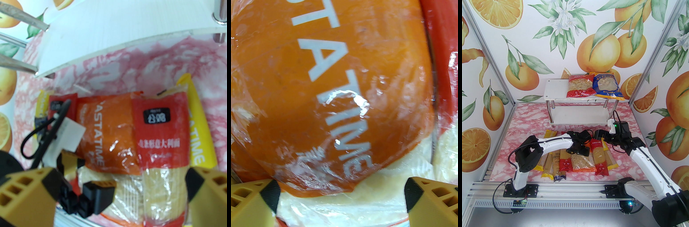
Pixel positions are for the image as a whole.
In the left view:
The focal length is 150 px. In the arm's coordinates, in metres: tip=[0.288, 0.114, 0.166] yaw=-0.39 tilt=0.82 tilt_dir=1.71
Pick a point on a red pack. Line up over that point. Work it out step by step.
Red pack: at (162, 137)
Where the gripper would land: (165, 157)
Offset right in the picture ≈ -0.003 m
Offset up in the picture ≈ 0.029 m
Picture right, in the arm's axes = (cos(yaw), sin(yaw)) = (cos(-0.39), sin(-0.39)) = (0.925, -0.380)
Picture up, in the arm's axes = (-sin(yaw), cos(yaw)) = (0.380, 0.925)
Move = offset right * picture right + offset up * picture up = -0.003 * (0.925, -0.380) + 0.029 * (0.380, 0.925) = (0.008, 0.028) m
Target = tip + move = (0.288, 0.114) + (0.008, 0.028) = (0.296, 0.142) m
Distance to move = sqrt(0.008^2 + 0.028^2) = 0.029 m
Lined up before the move (within 0.02 m)? 0.029 >= 0.02, so no
